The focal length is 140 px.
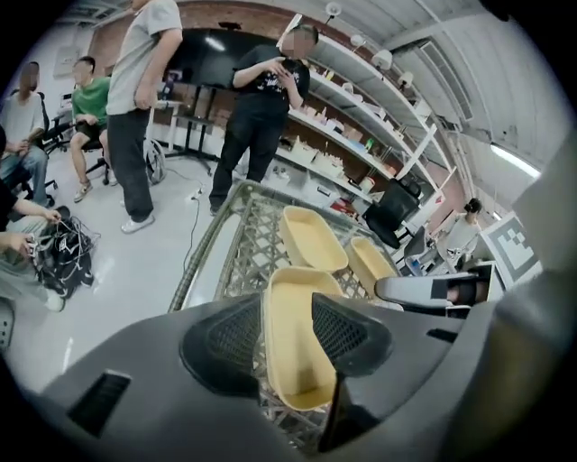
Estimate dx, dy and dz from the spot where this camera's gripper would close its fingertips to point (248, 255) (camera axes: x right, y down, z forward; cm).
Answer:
(-7.9, -0.2, 13.5)

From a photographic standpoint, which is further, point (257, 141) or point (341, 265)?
point (257, 141)

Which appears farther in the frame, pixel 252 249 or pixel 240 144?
pixel 240 144

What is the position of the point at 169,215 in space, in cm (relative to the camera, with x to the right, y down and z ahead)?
(-93.9, -10.3, 88.3)

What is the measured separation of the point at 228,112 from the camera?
139.2 centimetres

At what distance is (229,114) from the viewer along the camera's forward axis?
4.631 ft

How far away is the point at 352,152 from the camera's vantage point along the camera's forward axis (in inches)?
68.87

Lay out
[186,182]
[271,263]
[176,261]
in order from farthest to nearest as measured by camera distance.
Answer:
[186,182] → [176,261] → [271,263]

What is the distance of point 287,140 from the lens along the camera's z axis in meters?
1.39

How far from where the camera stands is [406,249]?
1.30 metres

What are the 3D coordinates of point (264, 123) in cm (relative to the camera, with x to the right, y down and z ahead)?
(-13.8, -65.8, 72.1)

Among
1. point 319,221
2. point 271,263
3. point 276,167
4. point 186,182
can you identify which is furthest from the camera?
point 276,167

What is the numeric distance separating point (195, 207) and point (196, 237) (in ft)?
1.06

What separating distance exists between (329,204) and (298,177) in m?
0.72

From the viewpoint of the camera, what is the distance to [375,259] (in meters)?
0.35

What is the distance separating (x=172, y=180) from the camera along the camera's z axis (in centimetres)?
114.2

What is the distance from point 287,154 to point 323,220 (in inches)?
48.97

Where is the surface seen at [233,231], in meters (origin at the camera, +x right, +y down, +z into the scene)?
(-0.112, 0.007, 0.273)

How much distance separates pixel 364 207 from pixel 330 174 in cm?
132.5

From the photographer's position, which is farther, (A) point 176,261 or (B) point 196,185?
(B) point 196,185

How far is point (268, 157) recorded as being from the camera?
0.93m

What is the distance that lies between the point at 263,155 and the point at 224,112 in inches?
51.22

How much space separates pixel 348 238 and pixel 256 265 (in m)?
0.34

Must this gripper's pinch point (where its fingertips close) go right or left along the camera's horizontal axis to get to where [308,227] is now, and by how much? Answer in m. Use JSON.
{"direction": "right", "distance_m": 0.050}

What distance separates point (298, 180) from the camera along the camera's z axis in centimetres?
195.6

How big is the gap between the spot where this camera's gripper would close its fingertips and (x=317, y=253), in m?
0.19

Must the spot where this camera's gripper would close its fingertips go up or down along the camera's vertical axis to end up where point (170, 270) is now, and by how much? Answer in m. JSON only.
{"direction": "down", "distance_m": 0.205}
